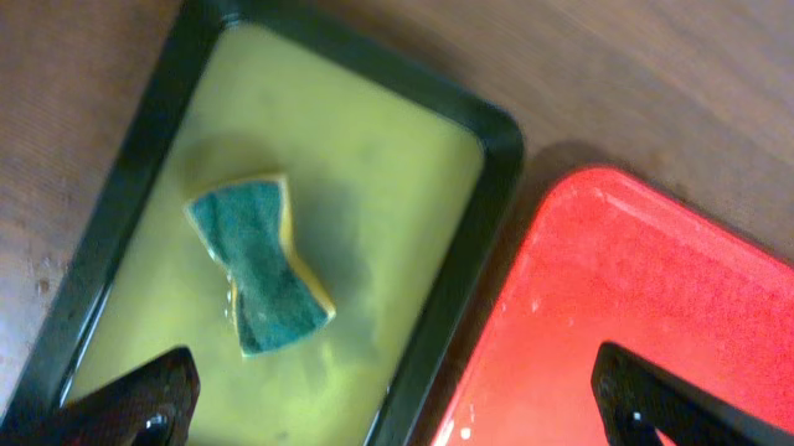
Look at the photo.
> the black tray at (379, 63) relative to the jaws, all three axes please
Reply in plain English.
Travel 0.010 m to the left, 0.054 m up and 0.171 m forward.
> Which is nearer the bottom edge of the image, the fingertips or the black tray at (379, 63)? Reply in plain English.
The fingertips are closer to the bottom edge than the black tray at (379, 63).
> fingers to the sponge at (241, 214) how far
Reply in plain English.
Around 0.142 m, I'd say.
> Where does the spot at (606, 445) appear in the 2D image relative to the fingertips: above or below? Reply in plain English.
In the 2D image, the spot at (606, 445) is below the fingertips.
